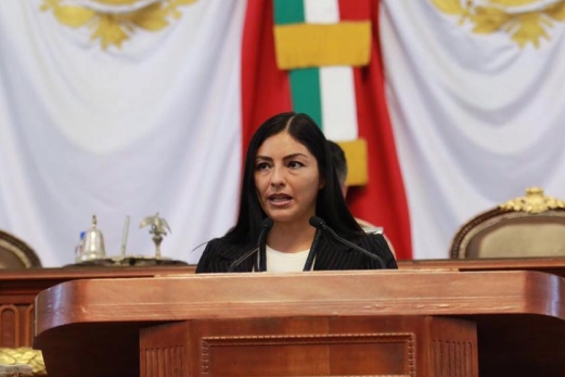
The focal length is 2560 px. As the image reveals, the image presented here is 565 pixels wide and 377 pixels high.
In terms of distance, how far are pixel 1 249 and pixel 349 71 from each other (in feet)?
8.35

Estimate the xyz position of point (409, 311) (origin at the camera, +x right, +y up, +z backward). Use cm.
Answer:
(21, -21, -429)

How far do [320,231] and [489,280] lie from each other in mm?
1599

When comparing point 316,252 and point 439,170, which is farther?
point 439,170

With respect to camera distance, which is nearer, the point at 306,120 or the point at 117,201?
the point at 306,120

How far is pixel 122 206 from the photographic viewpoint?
37.6 ft

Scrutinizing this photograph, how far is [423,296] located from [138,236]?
718 cm

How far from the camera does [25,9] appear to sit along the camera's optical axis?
38.5 feet

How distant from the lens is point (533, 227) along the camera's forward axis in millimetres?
9335

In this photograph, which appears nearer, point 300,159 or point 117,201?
point 300,159

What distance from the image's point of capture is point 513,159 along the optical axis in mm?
11310

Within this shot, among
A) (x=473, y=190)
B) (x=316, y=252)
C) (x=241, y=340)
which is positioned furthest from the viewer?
(x=473, y=190)

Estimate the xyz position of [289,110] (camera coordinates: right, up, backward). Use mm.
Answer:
(29, 352, -11526)

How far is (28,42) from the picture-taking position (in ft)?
38.3

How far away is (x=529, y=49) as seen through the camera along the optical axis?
11.4 metres

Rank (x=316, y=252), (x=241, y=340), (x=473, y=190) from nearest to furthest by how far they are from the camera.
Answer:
(x=241, y=340) → (x=316, y=252) → (x=473, y=190)

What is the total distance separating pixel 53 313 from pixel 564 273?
12.0ft

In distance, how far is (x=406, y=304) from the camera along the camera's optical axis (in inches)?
169

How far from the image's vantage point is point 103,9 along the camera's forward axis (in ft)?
38.5

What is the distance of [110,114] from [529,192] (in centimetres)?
272

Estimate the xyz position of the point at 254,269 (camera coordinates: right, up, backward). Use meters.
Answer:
(-0.06, -0.18, -5.81)

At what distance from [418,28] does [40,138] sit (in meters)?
1.78

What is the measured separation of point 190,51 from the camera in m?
11.7
